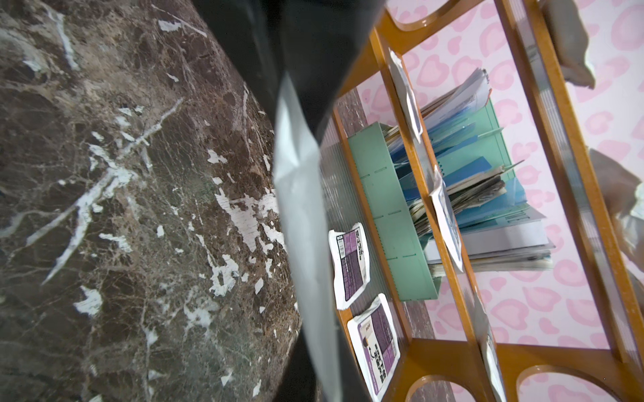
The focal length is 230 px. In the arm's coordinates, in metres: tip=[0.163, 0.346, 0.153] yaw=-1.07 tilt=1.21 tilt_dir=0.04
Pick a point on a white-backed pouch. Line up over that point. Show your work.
White-backed pouch: pixel (347, 245)
Spot straight below the gripper: (182, 334)
Error right in the image ≈ 0.167 m
Error up in the image ≈ 0.105 m
Image right, in the arm's axes = (cos(yaw), sin(yaw)) = (cos(-1.07), sin(-1.07)) = (0.480, -0.877)
Image up, in the arm's axes = (-sin(yaw), cos(yaw)) = (0.877, 0.480)
Move = error right × image right + error up × image up = 0.167 × (0.480, -0.877) + 0.105 × (0.877, 0.480) = (0.172, -0.096) m
Target = tip + move = (0.163, 0.346) + (0.172, -0.096) = (0.335, 0.250) m
Length of the move = √(0.172² + (-0.096)²) = 0.197 m
Already lined up (within 0.02 m)? 0.197 ≥ 0.02, so no
